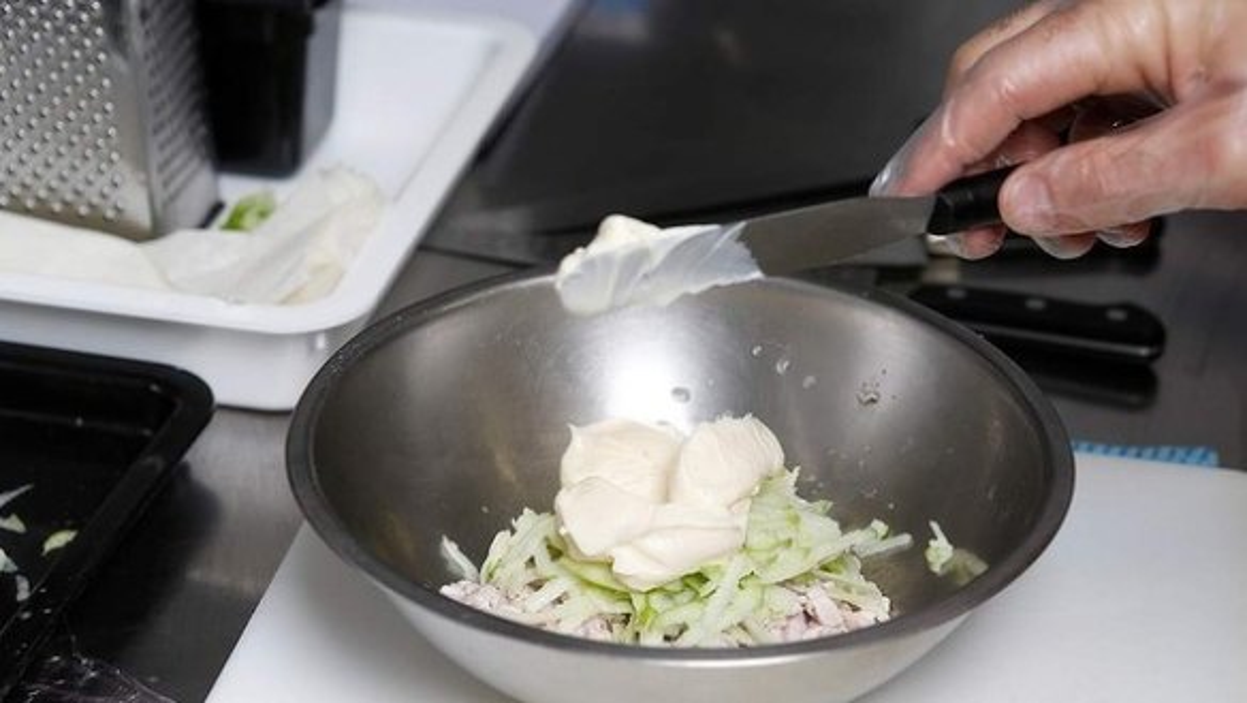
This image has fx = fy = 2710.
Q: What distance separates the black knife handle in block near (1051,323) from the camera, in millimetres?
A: Estimated at 1144mm.
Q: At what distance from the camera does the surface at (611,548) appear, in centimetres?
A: Around 86.7cm.
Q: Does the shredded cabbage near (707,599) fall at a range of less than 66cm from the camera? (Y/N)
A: N
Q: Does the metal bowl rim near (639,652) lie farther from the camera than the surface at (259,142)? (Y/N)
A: N
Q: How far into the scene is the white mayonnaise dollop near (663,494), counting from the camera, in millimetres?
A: Its depth is about 902mm.
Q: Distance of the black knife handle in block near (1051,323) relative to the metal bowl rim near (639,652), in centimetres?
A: It's about 40.4cm.
